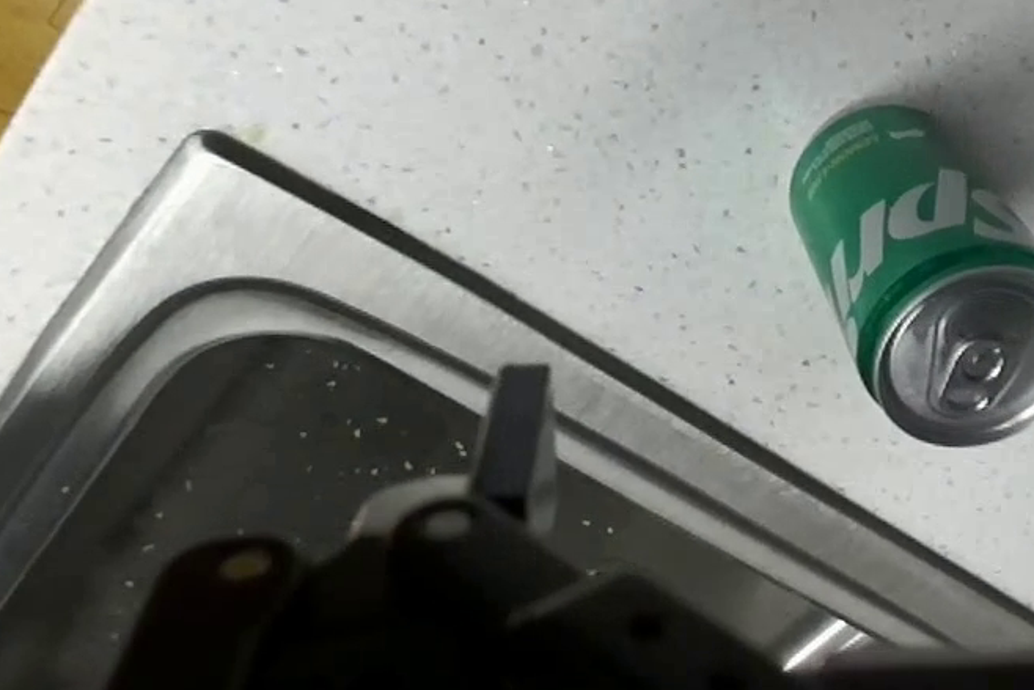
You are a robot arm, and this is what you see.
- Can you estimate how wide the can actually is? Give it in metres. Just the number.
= 0.058
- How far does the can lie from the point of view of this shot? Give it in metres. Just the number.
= 0.283
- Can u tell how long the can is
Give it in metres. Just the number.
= 0.107
